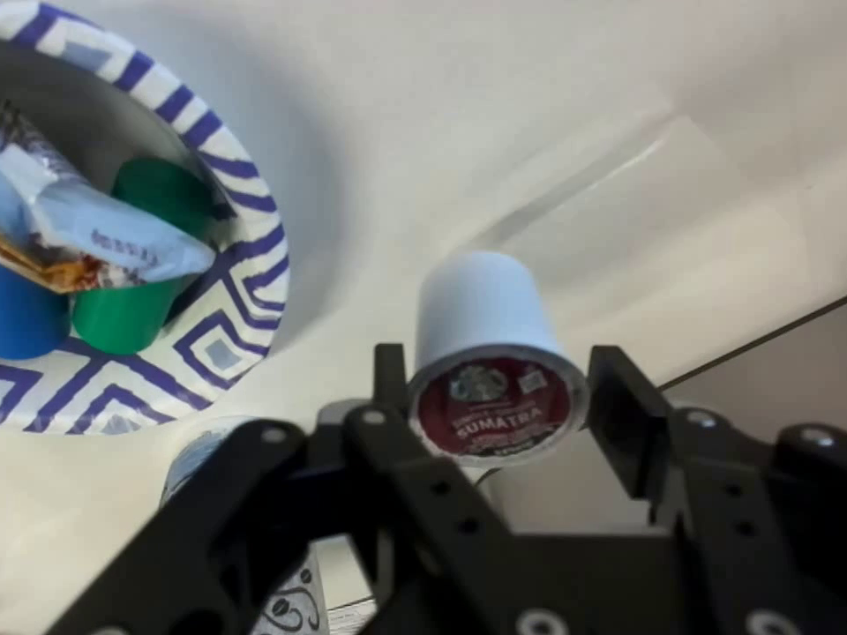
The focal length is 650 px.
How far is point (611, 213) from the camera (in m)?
0.235
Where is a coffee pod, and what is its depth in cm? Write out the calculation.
Location: (497, 386)
Edges: (431, 273), (528, 461)
Apparent size = sqrt((528 - 431)^2 + (461 - 273)^2) = 212 px
Real size ≈ 5.9 cm
Distance from the camera = focal length * real size / apparent size = 650 * 5.9 / 212 = 18.1 cm
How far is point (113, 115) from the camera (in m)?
0.186
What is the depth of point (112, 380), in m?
0.231
